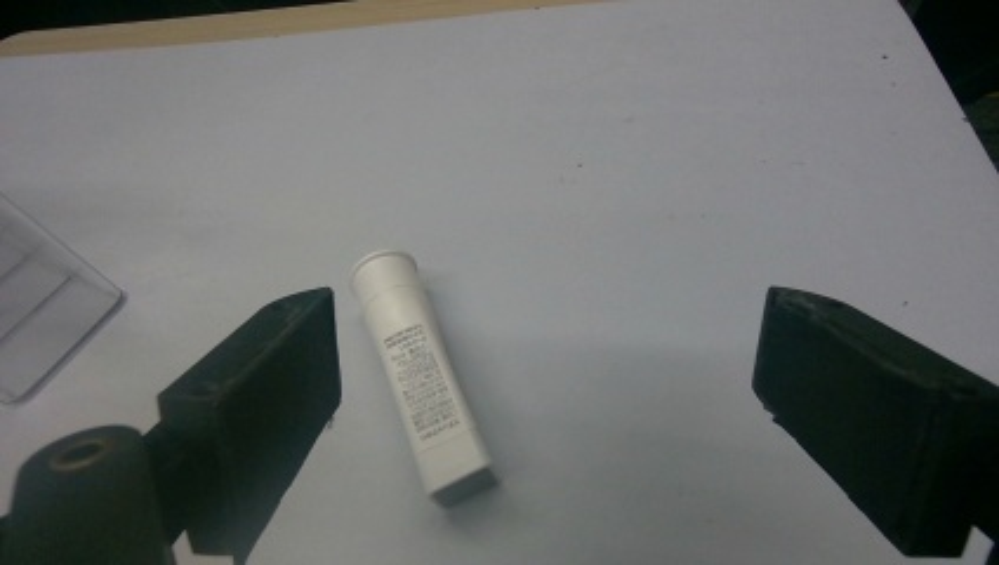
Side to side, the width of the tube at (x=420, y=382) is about two centimetres.
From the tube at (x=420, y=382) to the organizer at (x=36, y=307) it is twenty-two centimetres.
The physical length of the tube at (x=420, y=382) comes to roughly nine centimetres.
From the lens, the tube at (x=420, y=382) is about sixteen centimetres away.
